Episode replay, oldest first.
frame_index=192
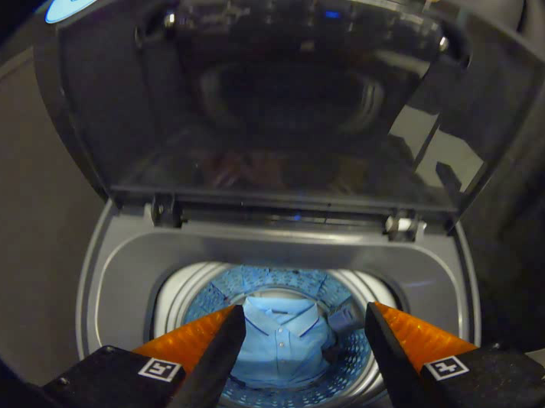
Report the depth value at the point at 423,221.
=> 24.5 cm.
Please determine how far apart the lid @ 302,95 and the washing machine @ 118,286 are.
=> 25.3 cm.
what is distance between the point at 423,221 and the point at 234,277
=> 22.8 cm.
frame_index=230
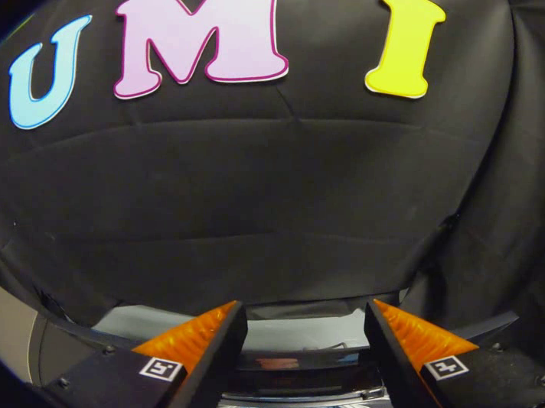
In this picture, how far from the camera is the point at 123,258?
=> 67.3 cm.
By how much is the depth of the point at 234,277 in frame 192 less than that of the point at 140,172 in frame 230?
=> 24.5 cm.
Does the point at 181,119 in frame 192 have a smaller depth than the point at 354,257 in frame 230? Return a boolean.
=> True
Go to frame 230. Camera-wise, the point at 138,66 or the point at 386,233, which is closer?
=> The point at 138,66.
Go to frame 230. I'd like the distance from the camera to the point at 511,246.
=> 42.0 cm.
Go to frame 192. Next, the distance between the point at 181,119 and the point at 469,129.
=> 23.6 cm.
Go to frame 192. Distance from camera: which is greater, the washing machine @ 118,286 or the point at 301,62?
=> The washing machine @ 118,286.
